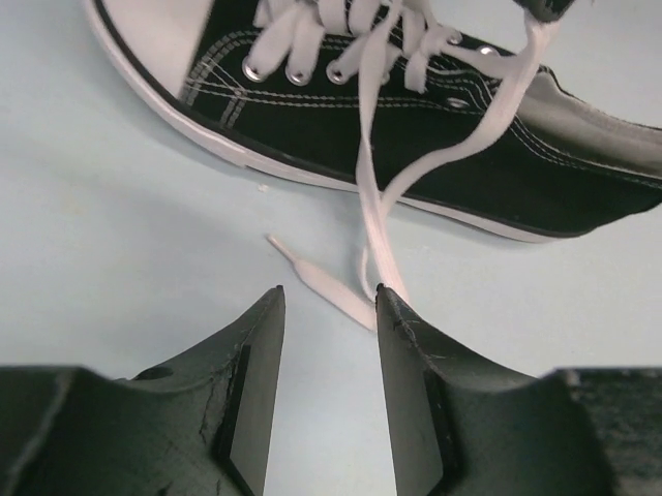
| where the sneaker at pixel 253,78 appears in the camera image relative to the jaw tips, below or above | above |
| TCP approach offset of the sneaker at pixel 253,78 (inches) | 2.9 |
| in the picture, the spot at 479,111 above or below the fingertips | above |
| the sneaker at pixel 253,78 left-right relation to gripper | left |
